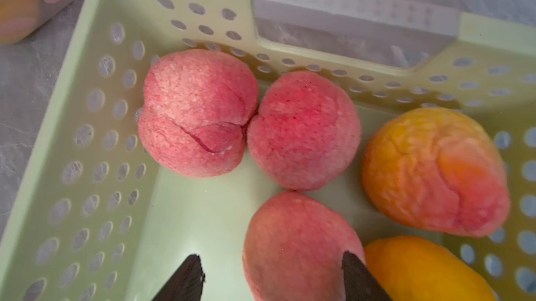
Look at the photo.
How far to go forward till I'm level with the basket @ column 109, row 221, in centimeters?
around 3.3 centimeters
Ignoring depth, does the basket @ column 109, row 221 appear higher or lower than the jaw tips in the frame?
higher
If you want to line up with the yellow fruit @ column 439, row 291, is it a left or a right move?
right
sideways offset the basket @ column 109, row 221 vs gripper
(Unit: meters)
0.088 meters to the left
